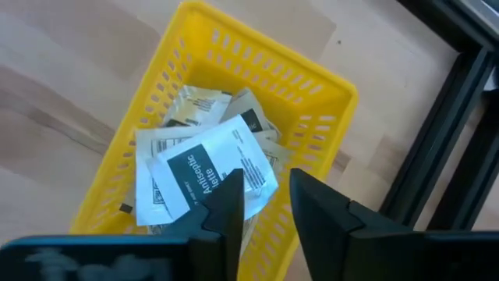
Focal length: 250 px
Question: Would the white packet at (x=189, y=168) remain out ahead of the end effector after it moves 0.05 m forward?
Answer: Nope.

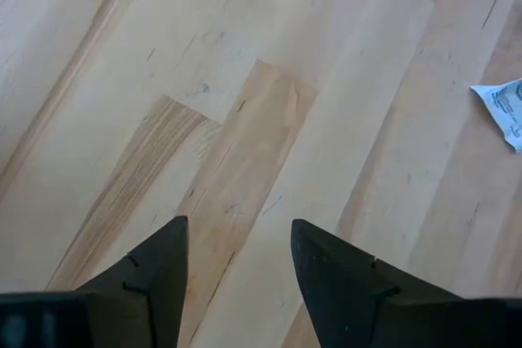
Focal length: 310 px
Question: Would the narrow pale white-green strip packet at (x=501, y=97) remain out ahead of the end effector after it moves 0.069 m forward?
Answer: Yep.

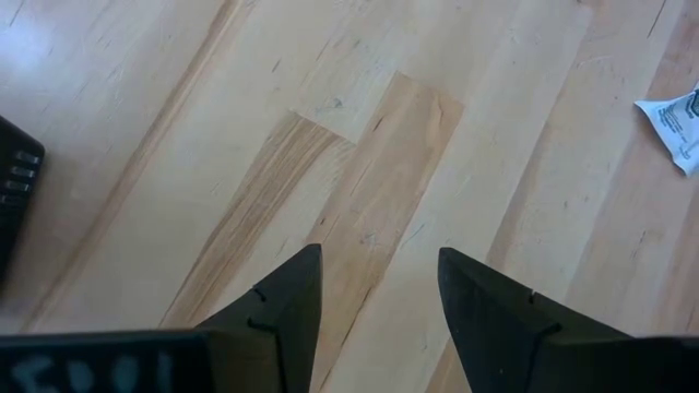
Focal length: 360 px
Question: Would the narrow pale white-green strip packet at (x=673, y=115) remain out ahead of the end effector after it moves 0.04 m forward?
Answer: Yep.

